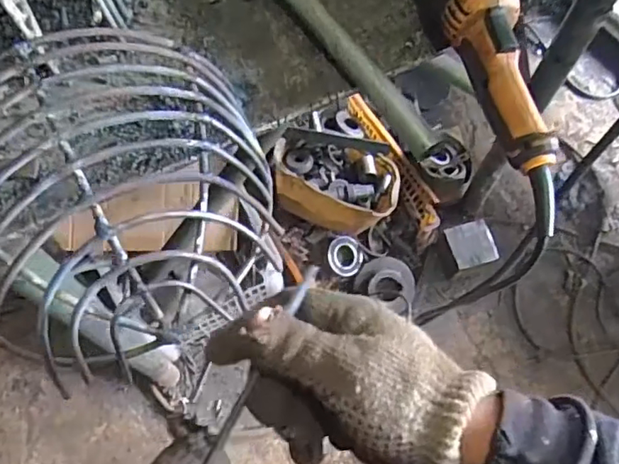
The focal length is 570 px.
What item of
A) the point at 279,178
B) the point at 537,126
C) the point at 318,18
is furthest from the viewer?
the point at 279,178

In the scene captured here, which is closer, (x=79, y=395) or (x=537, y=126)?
(x=537, y=126)

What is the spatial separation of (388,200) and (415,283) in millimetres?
219

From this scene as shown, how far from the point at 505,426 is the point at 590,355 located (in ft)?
3.739

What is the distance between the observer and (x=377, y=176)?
122.6cm

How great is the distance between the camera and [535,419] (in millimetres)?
270

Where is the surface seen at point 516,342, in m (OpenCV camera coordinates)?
(0.470, 0.251, 1.280)

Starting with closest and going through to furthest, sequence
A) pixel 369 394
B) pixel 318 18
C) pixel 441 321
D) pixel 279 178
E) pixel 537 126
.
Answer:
1. pixel 369 394
2. pixel 537 126
3. pixel 318 18
4. pixel 279 178
5. pixel 441 321

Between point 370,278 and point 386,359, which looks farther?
point 370,278

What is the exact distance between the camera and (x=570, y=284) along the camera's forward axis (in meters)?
1.316

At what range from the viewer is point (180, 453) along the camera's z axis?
0.264 meters

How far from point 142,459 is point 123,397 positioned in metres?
0.136

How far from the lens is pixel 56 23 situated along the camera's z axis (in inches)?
19.61

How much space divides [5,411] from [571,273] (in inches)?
51.00

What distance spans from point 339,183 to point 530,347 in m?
0.570

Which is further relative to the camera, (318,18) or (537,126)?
(318,18)

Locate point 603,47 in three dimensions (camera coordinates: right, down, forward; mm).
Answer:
(794, -498, 1514)

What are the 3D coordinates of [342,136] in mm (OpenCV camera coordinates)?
(72, -210, 1249)

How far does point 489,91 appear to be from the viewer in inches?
17.06

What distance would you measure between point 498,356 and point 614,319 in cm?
28.7

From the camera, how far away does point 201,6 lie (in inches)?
20.13

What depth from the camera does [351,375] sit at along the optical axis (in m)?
0.261

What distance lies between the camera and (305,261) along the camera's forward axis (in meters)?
1.258
